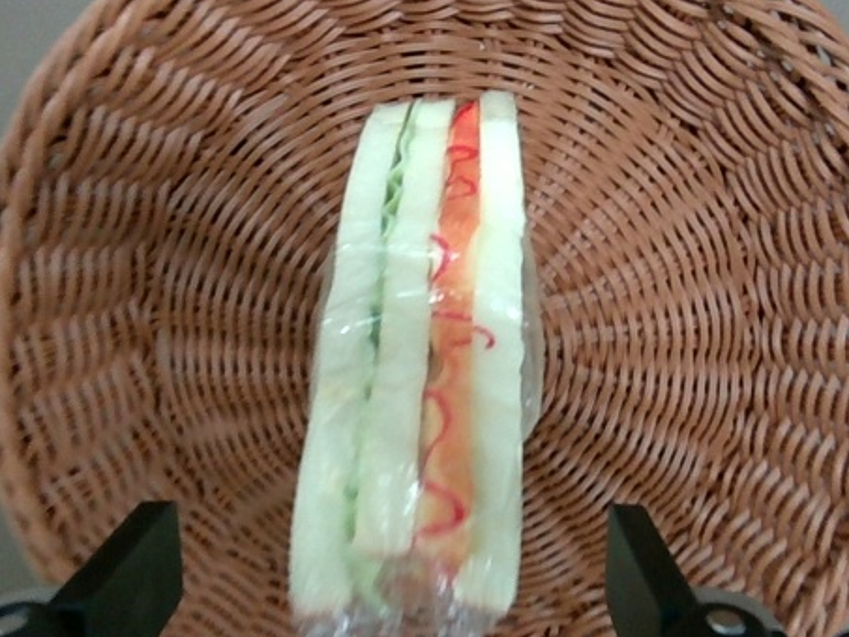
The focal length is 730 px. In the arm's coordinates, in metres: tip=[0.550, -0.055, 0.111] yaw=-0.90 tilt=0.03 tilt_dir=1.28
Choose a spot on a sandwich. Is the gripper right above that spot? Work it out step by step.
Sandwich: at (417, 386)
Going straight down, the gripper lands at: (399, 515)
Gap right in the image ≈ 0.004 m
Gap up in the image ≈ 0.028 m
Image right, in the arm's axes = (cos(yaw), sin(yaw)) = (cos(-0.90), sin(-0.90)) = (0.622, -0.783)
Image up, in the arm's axes = (-sin(yaw), cos(yaw)) = (0.783, 0.622)
Move = gap right × image right + gap up × image up = 0.004 × (0.622, -0.783) + 0.028 × (0.783, 0.622) = (0.024, 0.014) m
Target = tip + move = (0.550, -0.055) + (0.024, 0.014) = (0.574, -0.041) m
Length of the move = √(0.024² + 0.014²) = 0.028 m
Lined up (within 0.02 m)? 0.028 ≥ 0.02, so no
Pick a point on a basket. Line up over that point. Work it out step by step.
Basket: at (748, 199)
Going straight down, the gripper lands at: (399, 515)
Gap right in the image ≈ 0.113 m
Gap up in the image ≈ 0.066 m
Image right, in the arm's axes = (cos(yaw), sin(yaw)) = (cos(-0.90), sin(-0.90)) = (0.622, -0.783)
Image up, in the arm's axes = (-sin(yaw), cos(yaw)) = (0.783, 0.622)
Move = gap right × image right + gap up × image up = 0.113 × (0.622, -0.783) + 0.066 × (0.783, 0.622) = (0.122, -0.047) m
Target = tip + move = (0.550, -0.055) + (0.122, -0.047) = (0.672, -0.102) m
Length of the move = √(0.122² + (-0.047)²) = 0.131 m
Lined up before the move (within 0.02 m)? 0.131 ≥ 0.02, so no
